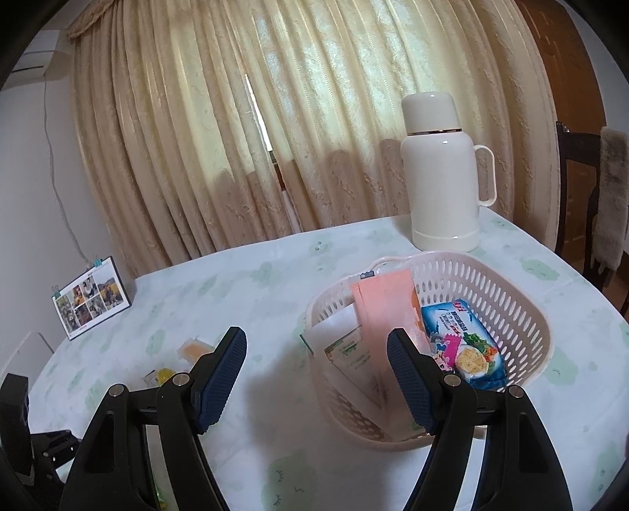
Checking: how far is the surface at [149, 285] from my camera right now? Give it in cm. Answer in JSON. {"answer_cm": 55.2}
For this image, determine the depth of the surface at [496, 316]. Give it in cm. Answer in JSON. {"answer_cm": 16.0}
The surface at [295, 340] is how far from the camera? Give it in cm. Answer in JSON. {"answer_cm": 26.9}
Depth reading at the surface at [171, 360]? Give it in cm. Answer in JSON. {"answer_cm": 28.4}
am i right that the surface at [240, 206] is further from camera than the surface at [245, 398]
Answer in JSON. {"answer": true}
Depth estimate for the surface at [167, 237], please. Give it in cm. Answer in JSON. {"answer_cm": 98.3}
What is the direct line distance between the surface at [496, 316] and the surface at [171, 360]? Give it in cm. Answer in JSON. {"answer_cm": 39.2}
how far apart the surface at [245, 398] and the surface at [149, 285]
Give it in cm. Answer in JSON. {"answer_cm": 52.0}
